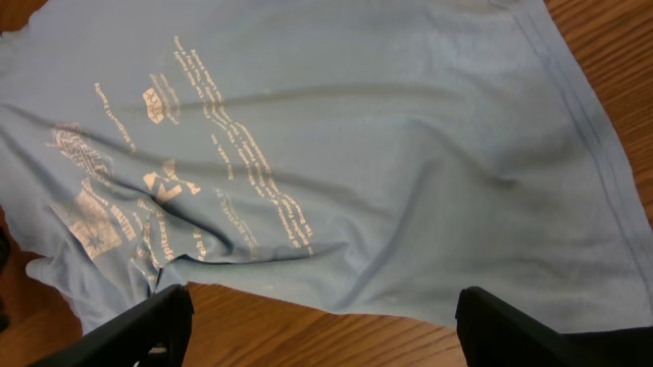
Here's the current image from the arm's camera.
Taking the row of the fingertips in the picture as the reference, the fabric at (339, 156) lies above it.
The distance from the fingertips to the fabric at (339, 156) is 19 centimeters.
